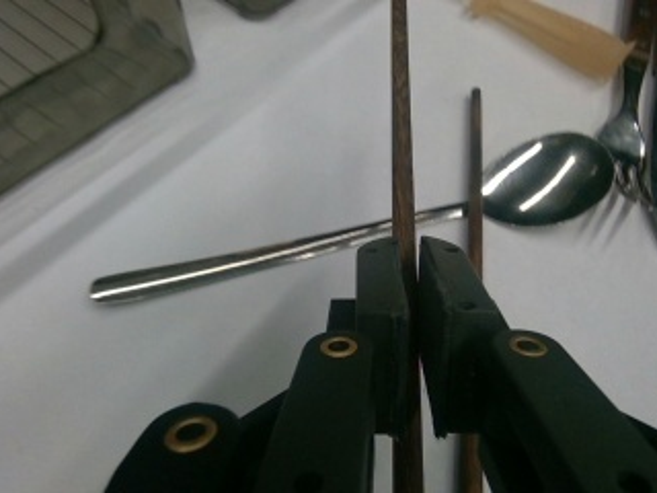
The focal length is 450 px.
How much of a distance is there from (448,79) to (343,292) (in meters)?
0.118

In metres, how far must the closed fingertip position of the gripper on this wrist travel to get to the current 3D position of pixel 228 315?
0.062

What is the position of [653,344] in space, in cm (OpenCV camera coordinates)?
(11.4, 3.4, 14.6)

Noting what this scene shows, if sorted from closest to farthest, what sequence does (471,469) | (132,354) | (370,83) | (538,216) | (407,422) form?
(407,422) < (471,469) < (132,354) < (538,216) < (370,83)

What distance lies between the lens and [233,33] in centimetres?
20.8

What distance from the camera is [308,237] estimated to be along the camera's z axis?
0.160m

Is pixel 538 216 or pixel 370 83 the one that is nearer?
pixel 538 216

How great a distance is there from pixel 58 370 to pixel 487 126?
0.181 metres

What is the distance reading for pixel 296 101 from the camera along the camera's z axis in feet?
0.626

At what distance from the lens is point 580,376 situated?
0.200 ft

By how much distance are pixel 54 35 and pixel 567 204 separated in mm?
220

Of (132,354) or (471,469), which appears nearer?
(471,469)

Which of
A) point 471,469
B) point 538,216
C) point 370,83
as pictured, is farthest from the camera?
point 370,83

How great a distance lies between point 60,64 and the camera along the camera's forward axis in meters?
0.148

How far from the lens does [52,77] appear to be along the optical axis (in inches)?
5.80

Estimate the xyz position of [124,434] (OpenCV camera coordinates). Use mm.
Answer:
(-57, 52, 129)

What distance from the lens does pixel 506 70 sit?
20.8 cm

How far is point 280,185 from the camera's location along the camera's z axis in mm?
170

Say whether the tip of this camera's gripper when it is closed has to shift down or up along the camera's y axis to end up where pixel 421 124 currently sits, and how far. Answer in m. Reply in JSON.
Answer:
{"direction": "up", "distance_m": 0.060}

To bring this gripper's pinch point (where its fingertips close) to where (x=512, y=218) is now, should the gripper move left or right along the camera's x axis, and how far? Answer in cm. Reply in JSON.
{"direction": "right", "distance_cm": 5.0}

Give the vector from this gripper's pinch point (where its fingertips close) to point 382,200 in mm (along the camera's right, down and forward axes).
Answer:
(2, -25, 57)

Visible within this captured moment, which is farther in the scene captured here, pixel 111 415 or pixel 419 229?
pixel 419 229

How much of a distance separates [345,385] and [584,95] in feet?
0.676

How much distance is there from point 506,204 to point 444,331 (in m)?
0.102

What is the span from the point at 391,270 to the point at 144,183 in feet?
0.373

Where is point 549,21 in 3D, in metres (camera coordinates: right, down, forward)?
(0.108, -0.110, 0.207)

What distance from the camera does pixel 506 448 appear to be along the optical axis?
0.213ft
